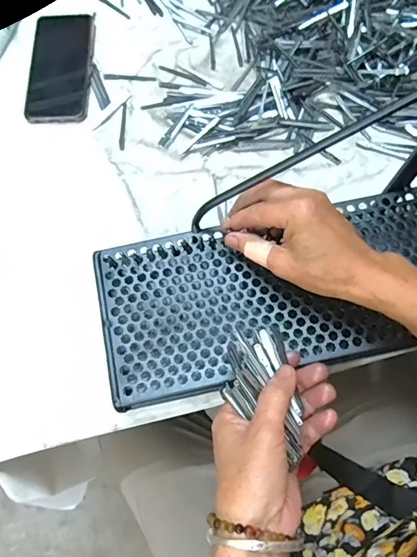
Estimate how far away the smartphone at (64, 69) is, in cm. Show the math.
Edge pixels: (65, 15), (54, 122)
True size across the view ≈ 13.9 cm
Size in the image = sqrt((65 - 54)^2 + (122 - 15)^2) = 108 px
Focal length ≈ 430 px
Distance = focal length * true size / size in the image = 430 * 13.9 / 108 = 55.3 cm
